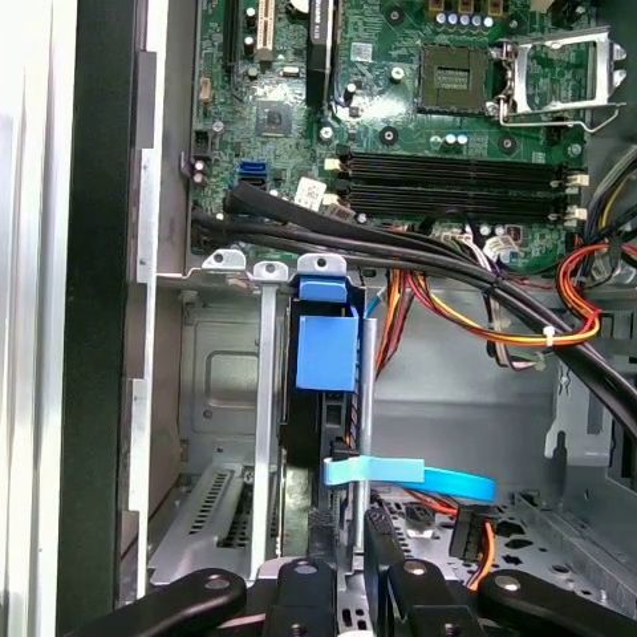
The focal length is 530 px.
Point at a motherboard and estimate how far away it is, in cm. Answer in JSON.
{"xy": [352, 106], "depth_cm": 32.2}
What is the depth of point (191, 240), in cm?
31.5
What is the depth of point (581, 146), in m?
0.328
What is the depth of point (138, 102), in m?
0.170
